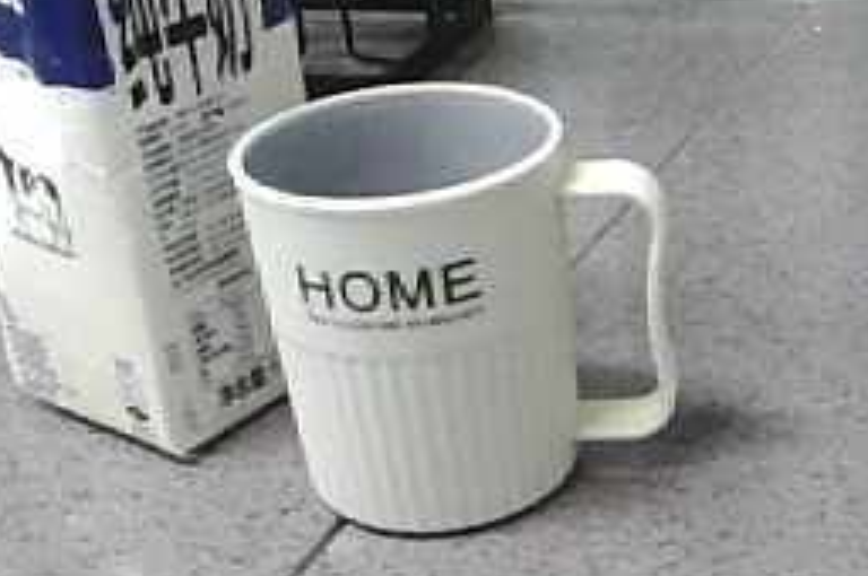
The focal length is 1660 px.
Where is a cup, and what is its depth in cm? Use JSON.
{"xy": [408, 232], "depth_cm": 37.6}
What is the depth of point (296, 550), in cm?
43.3
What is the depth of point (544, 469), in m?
0.432
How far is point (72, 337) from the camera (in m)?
0.474
